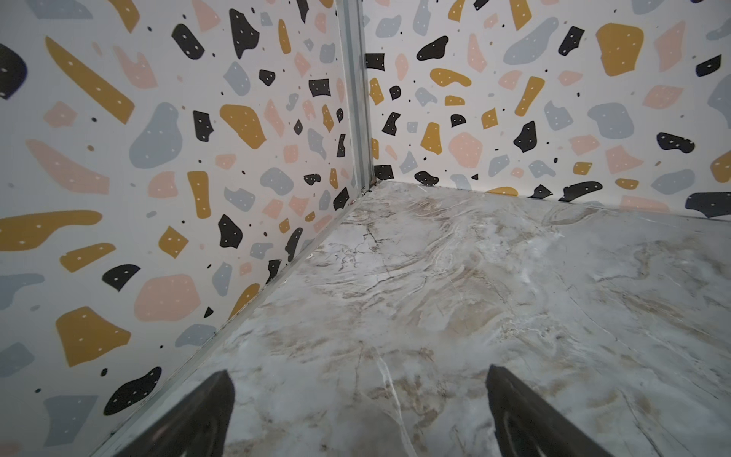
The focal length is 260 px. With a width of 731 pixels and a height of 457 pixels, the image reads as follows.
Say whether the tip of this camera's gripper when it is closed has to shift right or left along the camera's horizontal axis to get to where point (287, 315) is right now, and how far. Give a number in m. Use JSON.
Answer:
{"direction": "left", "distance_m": 0.080}

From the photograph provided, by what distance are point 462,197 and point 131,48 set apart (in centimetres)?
43.9

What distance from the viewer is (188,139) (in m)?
0.269

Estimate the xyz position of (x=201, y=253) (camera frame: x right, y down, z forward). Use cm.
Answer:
(-18.5, 1.5, 29.7)

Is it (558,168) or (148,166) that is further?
(558,168)

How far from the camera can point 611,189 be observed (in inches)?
15.63

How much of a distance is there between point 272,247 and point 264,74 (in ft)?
0.717

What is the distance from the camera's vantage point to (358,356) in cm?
23.3

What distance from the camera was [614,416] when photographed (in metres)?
0.177

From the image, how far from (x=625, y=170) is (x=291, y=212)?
19.90 inches

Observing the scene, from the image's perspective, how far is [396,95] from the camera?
0.473m

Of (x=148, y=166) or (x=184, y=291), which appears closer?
(x=148, y=166)

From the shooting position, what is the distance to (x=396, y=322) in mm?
256

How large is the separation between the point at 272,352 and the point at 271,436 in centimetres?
6.8

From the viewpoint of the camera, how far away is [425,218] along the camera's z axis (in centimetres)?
40.2

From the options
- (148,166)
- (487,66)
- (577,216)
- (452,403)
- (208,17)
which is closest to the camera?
(452,403)

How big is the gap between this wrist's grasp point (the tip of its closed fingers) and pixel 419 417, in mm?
127

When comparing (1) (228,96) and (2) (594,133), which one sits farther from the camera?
(2) (594,133)

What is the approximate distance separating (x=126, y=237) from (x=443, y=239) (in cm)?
34.9

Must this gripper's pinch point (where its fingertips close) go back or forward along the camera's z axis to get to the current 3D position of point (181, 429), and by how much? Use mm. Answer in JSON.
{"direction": "back", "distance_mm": 25}

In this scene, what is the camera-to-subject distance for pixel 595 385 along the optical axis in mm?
194

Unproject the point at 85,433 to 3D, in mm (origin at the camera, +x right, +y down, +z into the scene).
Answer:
(-247, 161, 229)

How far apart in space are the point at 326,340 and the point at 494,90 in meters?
0.421

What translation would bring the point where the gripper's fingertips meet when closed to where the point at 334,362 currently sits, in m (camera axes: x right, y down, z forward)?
(-0.023, 0.051, 0.136)

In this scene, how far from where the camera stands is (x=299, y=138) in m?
0.402

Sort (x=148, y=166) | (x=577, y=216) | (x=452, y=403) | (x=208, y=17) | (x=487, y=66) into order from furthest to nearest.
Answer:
(x=487, y=66)
(x=577, y=216)
(x=208, y=17)
(x=148, y=166)
(x=452, y=403)

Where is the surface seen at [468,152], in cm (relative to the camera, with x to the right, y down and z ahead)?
(19.3, -14.8, 46.6)
